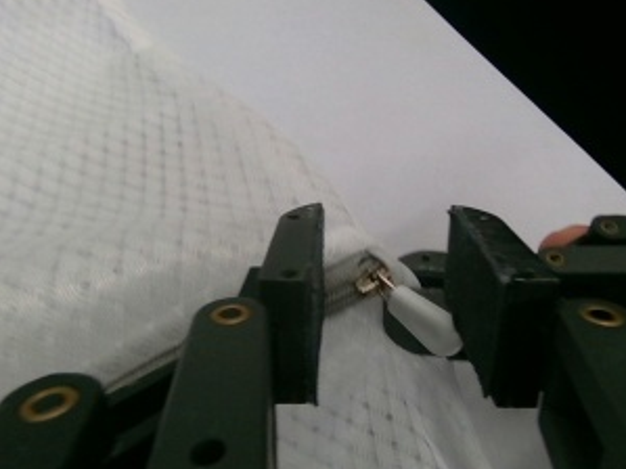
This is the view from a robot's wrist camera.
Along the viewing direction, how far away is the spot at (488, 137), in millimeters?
295mm
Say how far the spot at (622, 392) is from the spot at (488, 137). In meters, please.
0.268m
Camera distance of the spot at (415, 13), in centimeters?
34.9cm
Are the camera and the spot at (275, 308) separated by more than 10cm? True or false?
false
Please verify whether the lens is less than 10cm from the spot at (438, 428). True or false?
false
